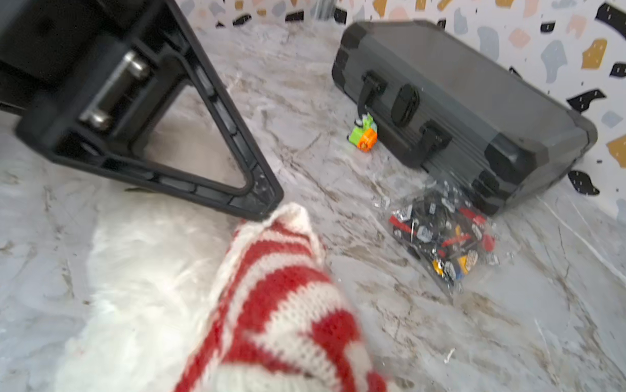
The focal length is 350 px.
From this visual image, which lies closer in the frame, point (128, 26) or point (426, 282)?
point (128, 26)

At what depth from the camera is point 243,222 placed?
0.136m

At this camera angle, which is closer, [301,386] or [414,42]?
[301,386]

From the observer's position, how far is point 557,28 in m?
0.558

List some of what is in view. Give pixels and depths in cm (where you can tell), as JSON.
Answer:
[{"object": "closed grey case", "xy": [469, 105], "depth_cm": 43.7}, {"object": "small green-and-orange toy", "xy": [362, 135], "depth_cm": 47.6}, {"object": "sweater", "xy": [281, 307]}]

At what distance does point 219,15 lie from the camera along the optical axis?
69.9cm

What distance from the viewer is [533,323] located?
36.7 centimetres

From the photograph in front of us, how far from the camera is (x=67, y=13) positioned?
9.2 cm

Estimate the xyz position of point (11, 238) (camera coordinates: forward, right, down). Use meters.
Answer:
(0.275, -0.257, 0.033)

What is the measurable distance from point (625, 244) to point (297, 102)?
19.18 inches

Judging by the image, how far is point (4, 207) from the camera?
0.958 feet

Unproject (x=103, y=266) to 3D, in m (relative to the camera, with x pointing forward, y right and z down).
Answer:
(0.126, -0.080, 0.025)

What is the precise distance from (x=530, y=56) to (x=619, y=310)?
1.242ft

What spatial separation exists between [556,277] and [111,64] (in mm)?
483

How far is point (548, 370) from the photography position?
0.337 meters

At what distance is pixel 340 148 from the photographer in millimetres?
481

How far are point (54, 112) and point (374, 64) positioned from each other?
1.528 feet

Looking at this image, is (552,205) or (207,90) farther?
(552,205)
